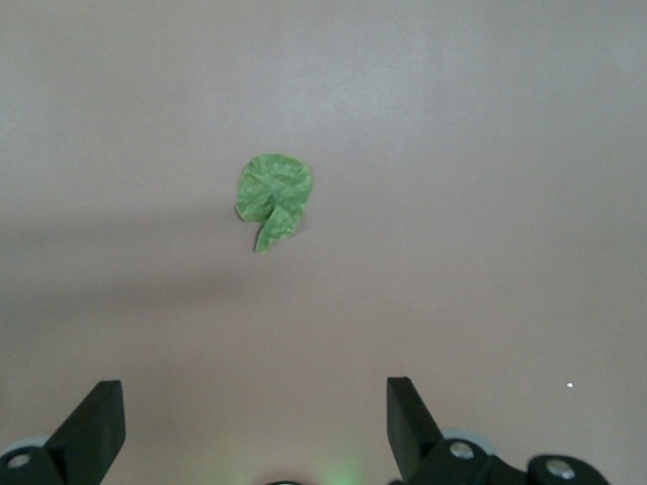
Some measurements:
How long is the green leaf seen at (274, 188) (centimetres)?
Answer:
about 14.0 cm
Width across the green leaf seen at (274, 188), please. Use centimetres.
Answer:
about 9.6 cm
Find the depth of the green leaf seen at (274, 188). Use centimetres.
Answer:
about 64.0 cm
